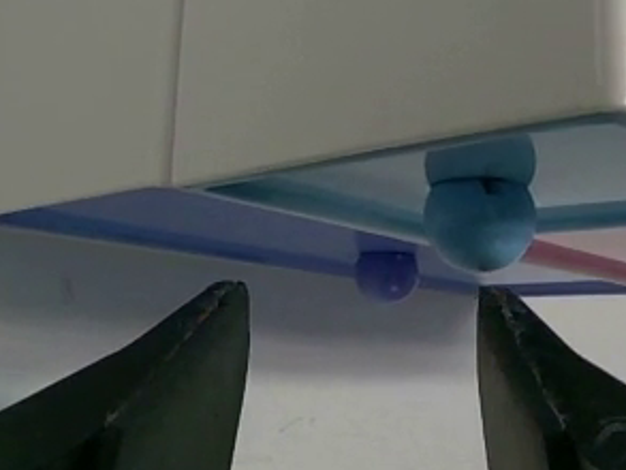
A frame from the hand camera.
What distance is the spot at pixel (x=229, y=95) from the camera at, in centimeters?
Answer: around 13.3 cm
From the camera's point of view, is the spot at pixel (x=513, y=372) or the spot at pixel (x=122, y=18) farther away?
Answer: the spot at pixel (x=122, y=18)
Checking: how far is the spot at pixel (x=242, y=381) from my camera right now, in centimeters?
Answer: around 14.5 cm
